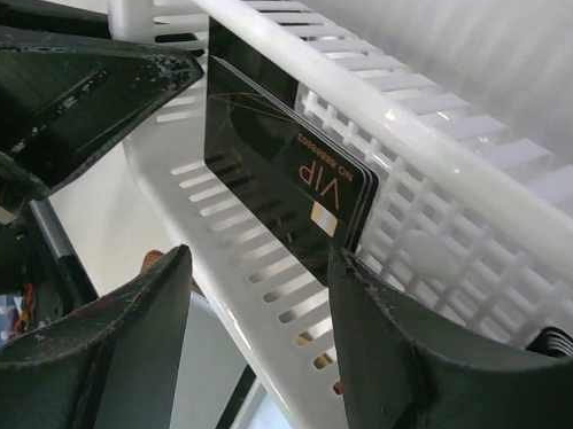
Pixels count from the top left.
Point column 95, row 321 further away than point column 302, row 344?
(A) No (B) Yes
(A)
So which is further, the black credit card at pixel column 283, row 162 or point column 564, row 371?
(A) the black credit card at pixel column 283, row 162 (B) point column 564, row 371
(A)
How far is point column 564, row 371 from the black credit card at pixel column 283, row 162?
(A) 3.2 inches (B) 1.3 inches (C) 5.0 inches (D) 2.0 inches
(C)
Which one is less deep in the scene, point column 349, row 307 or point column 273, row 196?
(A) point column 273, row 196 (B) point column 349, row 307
(B)
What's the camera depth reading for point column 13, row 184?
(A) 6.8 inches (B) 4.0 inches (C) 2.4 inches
(A)
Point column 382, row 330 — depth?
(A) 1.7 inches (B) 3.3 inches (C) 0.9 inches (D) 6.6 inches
(B)
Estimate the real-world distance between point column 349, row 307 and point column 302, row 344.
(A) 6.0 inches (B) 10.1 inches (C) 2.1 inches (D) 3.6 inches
(C)
